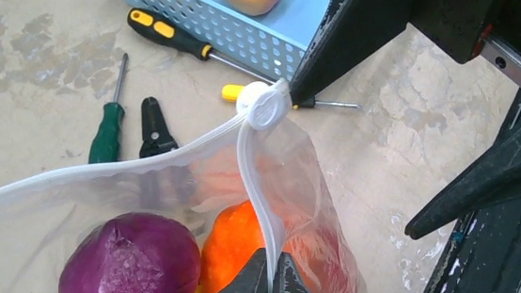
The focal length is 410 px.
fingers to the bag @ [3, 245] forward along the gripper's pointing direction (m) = 0.132
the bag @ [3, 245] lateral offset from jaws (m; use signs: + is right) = -0.265
